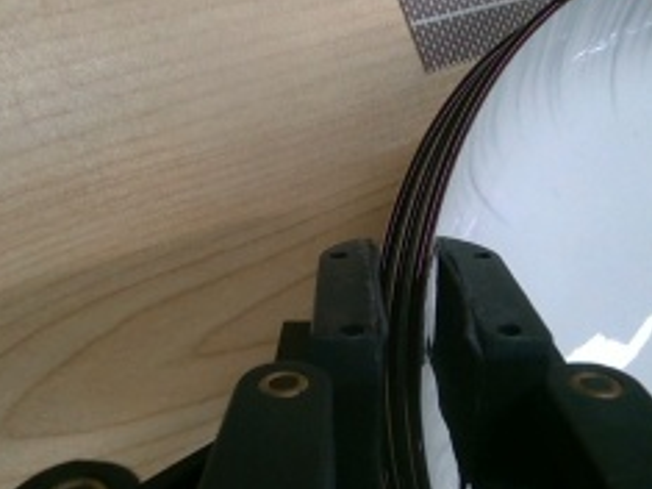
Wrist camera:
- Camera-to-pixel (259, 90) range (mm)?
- 143 millimeters.
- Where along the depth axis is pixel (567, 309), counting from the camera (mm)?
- 143 millimeters.
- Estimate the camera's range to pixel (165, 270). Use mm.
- 131 millimeters.
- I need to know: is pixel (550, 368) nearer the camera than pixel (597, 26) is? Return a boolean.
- True
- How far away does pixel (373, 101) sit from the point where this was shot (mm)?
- 151 millimeters.
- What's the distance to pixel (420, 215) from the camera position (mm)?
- 95 millimeters.
